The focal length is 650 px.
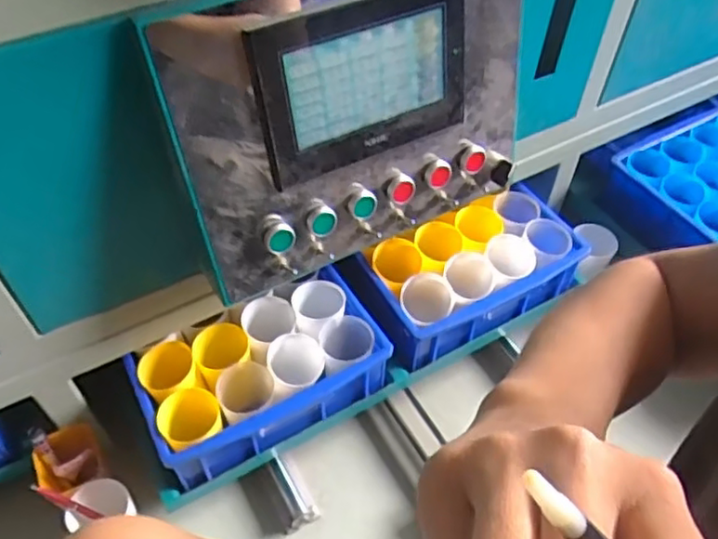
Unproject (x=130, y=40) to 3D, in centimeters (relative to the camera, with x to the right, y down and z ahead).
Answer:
(-16.6, -16.6, 46.9)

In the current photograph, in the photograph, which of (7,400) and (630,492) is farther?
(7,400)

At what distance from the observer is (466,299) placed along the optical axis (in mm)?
790

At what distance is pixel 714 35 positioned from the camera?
964 mm

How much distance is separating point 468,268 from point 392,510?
12.11 inches

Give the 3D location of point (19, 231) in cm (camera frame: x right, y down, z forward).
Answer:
(-27.9, -3.1, 53.2)

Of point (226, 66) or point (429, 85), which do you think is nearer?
point (226, 66)

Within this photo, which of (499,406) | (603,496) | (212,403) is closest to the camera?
(603,496)

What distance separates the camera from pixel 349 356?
72.1 centimetres

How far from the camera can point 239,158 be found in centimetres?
54.2

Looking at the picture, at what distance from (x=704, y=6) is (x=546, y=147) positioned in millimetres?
313

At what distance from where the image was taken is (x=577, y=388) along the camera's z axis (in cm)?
27.5

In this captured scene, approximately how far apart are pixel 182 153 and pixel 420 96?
0.743 feet

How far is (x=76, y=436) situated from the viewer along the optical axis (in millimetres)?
732

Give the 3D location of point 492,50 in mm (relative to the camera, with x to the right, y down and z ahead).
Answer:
(131, -214, 631)

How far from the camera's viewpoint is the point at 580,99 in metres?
0.839

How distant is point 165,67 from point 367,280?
0.385 m

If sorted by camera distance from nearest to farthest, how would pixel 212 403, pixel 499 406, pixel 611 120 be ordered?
pixel 499 406, pixel 212 403, pixel 611 120

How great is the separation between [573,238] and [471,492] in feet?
2.395

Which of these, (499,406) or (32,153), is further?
(32,153)

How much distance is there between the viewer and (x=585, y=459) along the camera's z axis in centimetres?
18.0

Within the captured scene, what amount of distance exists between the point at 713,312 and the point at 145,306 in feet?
1.693

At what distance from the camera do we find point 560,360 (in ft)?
0.978
